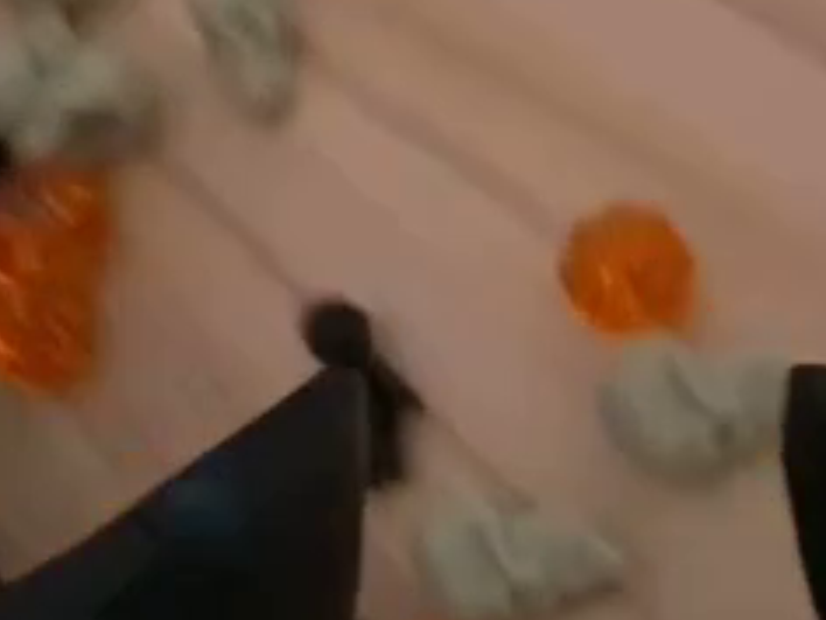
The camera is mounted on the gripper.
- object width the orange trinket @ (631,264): 2.4 cm.
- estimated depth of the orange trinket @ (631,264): 19.9 cm.
